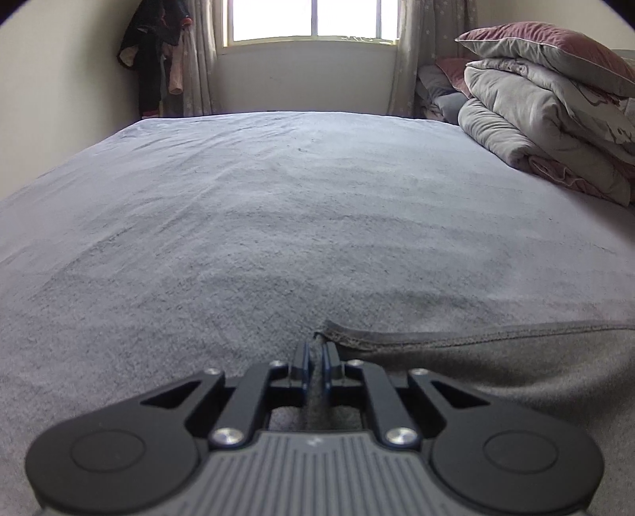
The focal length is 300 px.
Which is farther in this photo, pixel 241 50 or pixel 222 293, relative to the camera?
pixel 241 50

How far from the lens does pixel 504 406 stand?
6.5cm

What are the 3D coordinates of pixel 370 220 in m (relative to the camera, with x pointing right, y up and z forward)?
(0.058, 0.063, 0.304)

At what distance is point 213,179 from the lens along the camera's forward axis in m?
0.412

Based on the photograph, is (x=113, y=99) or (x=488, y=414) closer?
(x=488, y=414)

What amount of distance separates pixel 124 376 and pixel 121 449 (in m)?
0.121

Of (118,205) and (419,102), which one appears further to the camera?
(419,102)

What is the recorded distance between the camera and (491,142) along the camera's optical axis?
68.1cm

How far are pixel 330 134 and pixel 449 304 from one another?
0.627 meters

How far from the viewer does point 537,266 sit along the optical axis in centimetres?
24.6

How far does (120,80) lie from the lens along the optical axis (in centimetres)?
142.7

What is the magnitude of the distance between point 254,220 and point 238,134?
543 mm

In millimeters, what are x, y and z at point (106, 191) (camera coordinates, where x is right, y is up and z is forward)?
(-367, 155, 411)

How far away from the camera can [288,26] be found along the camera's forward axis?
5.464ft

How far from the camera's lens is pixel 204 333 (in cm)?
17.6

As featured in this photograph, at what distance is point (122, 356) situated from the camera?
156 millimetres

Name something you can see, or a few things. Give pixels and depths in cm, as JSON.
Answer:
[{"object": "dark grey garment", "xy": [496, 369], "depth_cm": 14.6}, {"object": "bed", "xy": [278, 198], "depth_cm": 34.6}]

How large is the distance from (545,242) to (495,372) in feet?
0.830
